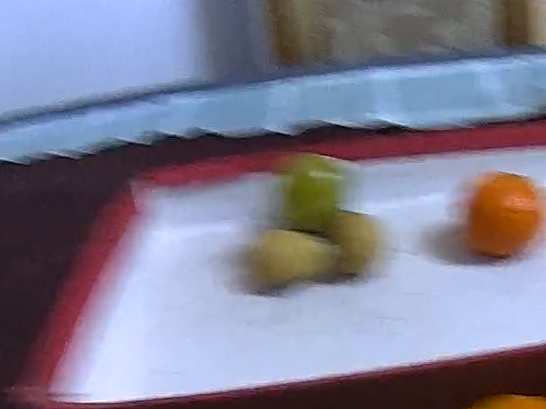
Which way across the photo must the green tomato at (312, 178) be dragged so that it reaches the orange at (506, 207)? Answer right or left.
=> Right.
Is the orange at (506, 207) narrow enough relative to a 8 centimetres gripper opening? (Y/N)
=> Y.
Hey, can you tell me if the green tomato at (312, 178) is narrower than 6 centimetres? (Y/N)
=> Y.
